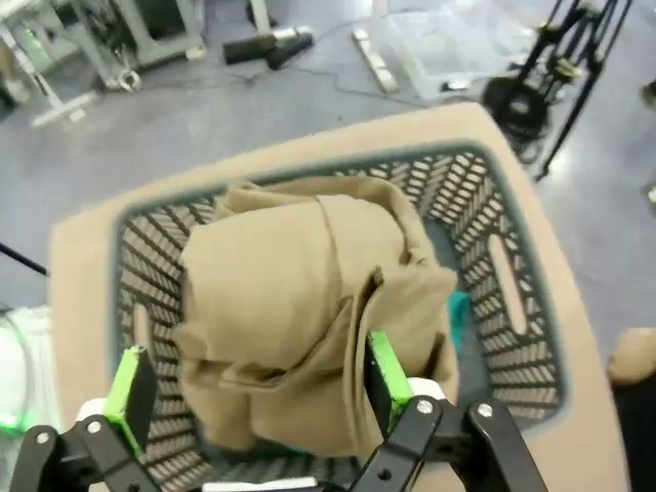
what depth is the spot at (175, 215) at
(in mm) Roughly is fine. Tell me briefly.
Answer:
Depth: 282 millimetres.
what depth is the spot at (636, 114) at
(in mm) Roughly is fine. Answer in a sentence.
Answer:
The camera is 1557 millimetres from the spot at (636, 114).
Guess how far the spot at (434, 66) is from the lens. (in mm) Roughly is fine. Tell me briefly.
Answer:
Roughly 1650 millimetres.
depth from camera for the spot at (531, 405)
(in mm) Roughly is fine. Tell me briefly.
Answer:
Maybe 233 millimetres.
